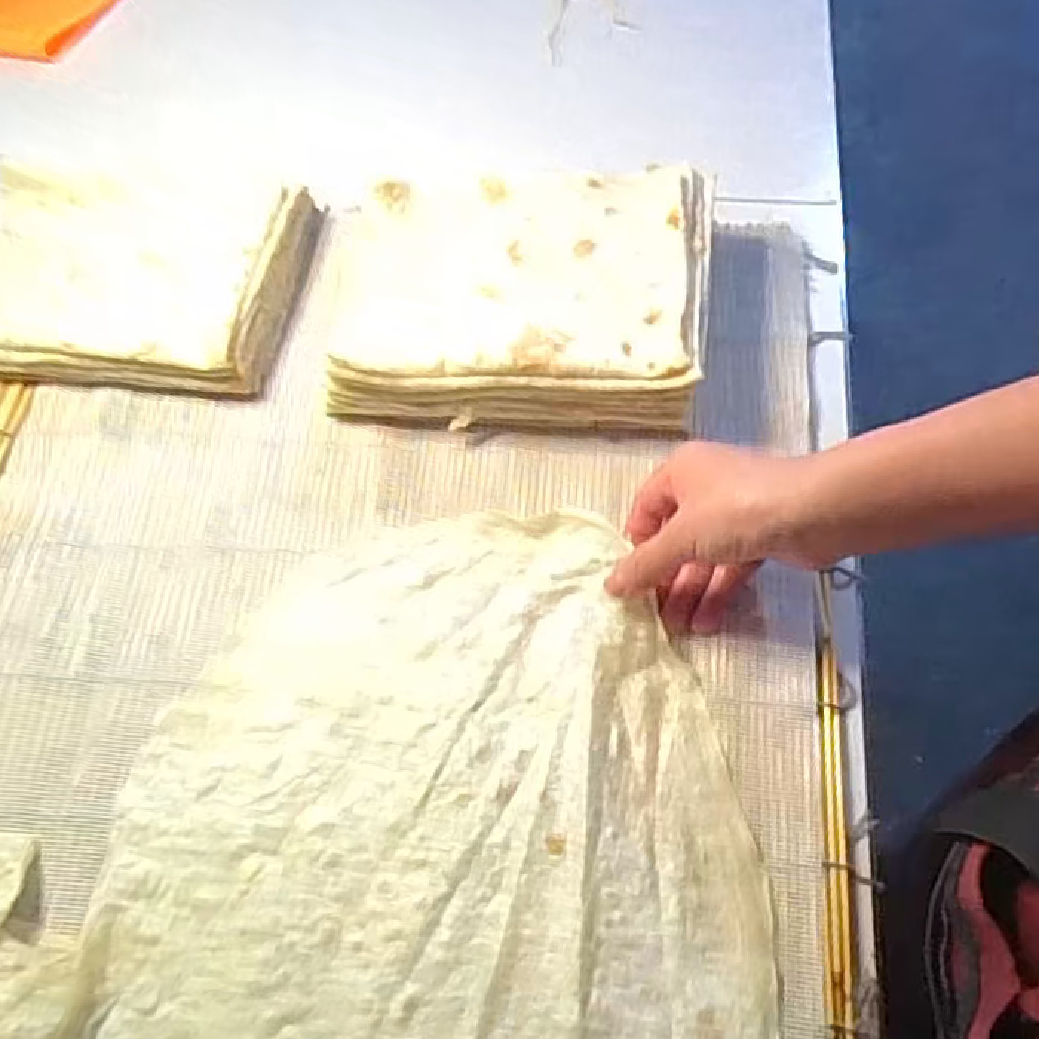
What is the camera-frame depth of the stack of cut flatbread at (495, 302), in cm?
56.7
